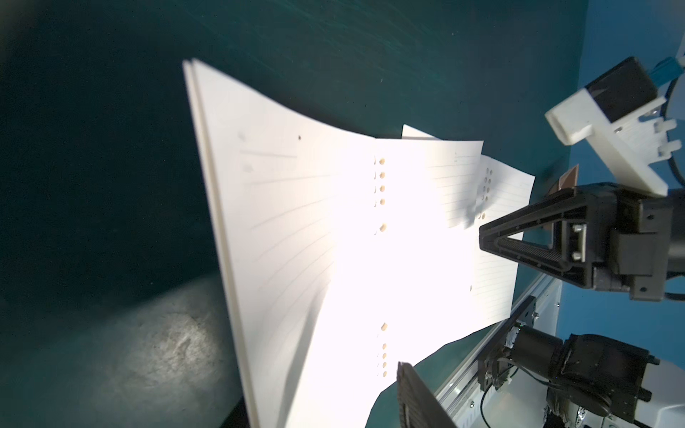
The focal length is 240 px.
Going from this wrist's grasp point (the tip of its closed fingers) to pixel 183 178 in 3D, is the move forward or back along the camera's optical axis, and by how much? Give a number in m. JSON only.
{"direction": "forward", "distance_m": 0.019}

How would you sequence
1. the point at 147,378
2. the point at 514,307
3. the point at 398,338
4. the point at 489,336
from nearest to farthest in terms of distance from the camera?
the point at 147,378 → the point at 398,338 → the point at 489,336 → the point at 514,307

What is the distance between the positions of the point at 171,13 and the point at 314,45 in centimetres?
7.0

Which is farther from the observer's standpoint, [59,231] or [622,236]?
[622,236]

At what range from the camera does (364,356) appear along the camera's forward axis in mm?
200

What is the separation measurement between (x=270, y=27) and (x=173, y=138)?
0.074m

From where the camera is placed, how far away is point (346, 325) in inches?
7.11

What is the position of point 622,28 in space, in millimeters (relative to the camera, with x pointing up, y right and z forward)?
(288, 438, 372)

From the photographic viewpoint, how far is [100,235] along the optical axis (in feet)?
0.332

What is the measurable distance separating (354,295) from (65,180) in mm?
161

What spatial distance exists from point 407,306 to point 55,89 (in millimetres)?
248

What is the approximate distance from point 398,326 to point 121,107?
9.15 inches

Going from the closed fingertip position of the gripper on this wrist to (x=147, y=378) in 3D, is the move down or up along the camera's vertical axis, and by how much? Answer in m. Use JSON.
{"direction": "down", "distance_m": 0.021}

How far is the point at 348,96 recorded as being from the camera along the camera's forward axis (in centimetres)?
15.8

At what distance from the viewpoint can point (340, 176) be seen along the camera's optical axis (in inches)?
6.22

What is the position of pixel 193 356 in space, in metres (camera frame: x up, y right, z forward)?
(-0.066, -0.079, 0.130)

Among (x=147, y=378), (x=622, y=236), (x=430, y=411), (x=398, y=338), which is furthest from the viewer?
(x=398, y=338)

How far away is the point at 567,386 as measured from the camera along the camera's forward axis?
12.93 inches

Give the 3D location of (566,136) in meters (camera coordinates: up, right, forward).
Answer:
(0.064, 0.171, 0.180)

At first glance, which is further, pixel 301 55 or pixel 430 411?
pixel 301 55

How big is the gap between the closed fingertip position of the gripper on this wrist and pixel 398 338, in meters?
0.151

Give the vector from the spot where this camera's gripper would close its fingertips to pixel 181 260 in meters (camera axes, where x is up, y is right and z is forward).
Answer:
(0.035, -0.079, 0.024)

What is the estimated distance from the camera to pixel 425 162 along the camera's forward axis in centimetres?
20.9

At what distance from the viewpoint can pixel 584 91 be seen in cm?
16.9

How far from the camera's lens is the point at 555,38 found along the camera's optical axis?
1.064 ft

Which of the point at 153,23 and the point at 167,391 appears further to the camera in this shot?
the point at 167,391

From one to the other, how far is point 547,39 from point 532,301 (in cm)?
38.6
